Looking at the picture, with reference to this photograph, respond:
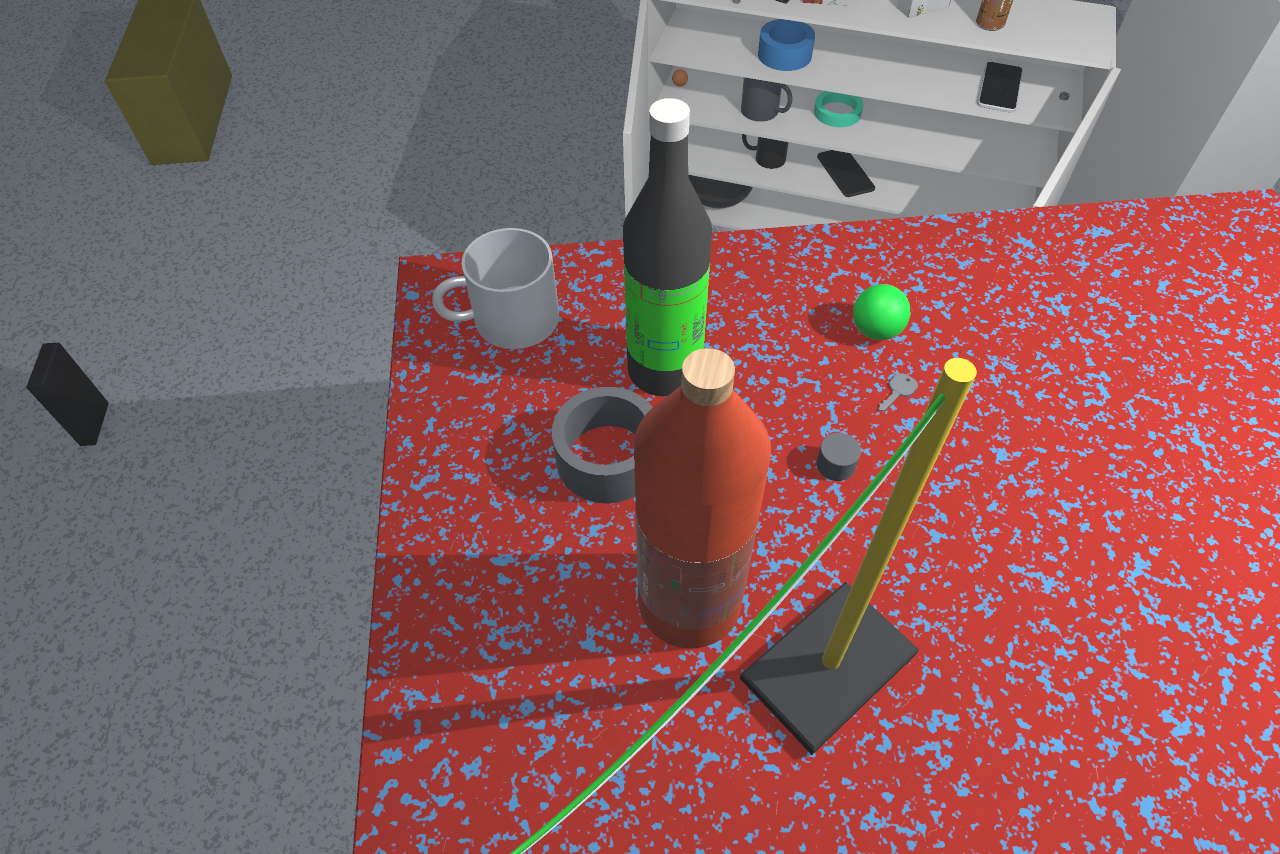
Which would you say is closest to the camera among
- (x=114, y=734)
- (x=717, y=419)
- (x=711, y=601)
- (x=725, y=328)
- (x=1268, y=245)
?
(x=717, y=419)

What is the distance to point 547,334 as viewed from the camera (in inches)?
36.78

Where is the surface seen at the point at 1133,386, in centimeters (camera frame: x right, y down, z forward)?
(49.1, -4.0, 89.2)

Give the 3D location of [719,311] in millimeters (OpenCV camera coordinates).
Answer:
(85, -123, 956)

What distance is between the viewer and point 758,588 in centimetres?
76.9

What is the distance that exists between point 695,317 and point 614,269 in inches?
8.36

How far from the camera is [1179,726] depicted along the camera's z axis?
69.8 centimetres

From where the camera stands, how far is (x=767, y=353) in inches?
36.27

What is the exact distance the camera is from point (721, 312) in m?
0.955

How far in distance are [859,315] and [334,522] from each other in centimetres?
132.0

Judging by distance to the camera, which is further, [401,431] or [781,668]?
[401,431]

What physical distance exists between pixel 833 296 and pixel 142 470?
1.628 m

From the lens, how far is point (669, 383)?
87.4 cm

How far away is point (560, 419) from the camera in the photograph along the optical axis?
2.678 feet

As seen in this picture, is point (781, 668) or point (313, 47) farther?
point (313, 47)

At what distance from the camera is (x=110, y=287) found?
7.412 feet

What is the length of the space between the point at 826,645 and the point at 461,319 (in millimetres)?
484
